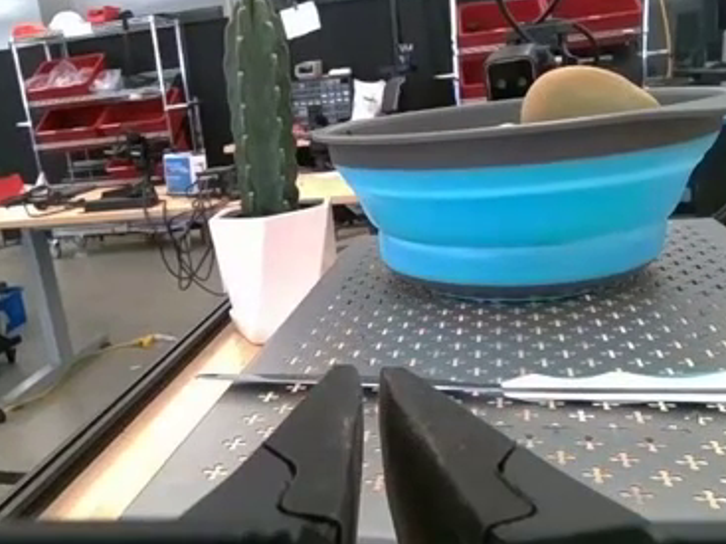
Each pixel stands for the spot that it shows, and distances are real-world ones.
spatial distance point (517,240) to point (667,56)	460cm
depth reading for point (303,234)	68cm
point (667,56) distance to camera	426cm
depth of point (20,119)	515cm
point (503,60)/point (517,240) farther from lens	point (503,60)
